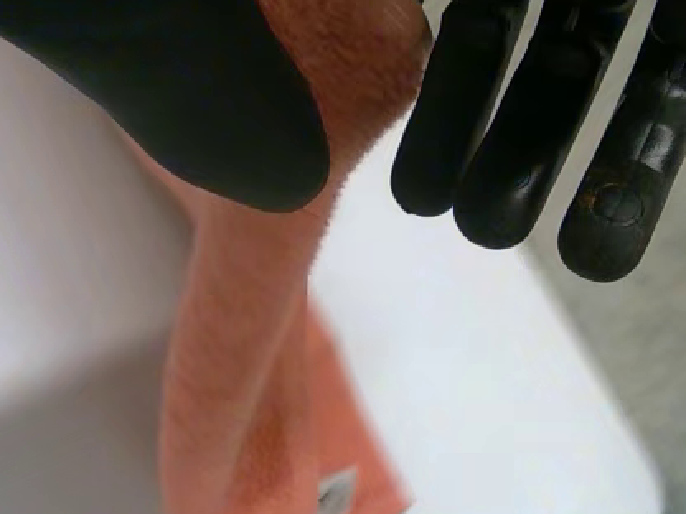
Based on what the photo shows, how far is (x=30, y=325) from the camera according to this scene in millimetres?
344

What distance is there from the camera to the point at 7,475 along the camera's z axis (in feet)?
1.013

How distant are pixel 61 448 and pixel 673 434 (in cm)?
66.4

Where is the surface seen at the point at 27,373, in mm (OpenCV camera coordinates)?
(-155, 57, 333)

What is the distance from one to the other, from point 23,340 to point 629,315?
0.622 meters

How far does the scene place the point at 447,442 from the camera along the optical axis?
1.689 feet

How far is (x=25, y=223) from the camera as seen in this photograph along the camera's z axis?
1.192 feet

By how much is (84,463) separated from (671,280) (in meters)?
0.610

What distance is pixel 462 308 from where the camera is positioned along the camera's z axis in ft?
2.089

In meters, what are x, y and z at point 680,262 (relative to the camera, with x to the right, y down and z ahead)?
(0.368, 0.006, 0.677)

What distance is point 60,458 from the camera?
1.068ft

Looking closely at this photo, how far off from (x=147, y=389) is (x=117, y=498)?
59 mm

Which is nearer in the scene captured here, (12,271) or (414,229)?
(12,271)

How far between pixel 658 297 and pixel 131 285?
22.39 inches

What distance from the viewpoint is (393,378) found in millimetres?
521

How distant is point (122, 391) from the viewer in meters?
0.358

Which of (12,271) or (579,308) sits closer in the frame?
(12,271)

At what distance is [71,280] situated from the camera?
366 millimetres

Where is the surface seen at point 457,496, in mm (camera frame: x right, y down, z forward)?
(87, 181, 482)

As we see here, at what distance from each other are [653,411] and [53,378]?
0.654 metres

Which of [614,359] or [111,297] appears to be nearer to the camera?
[111,297]
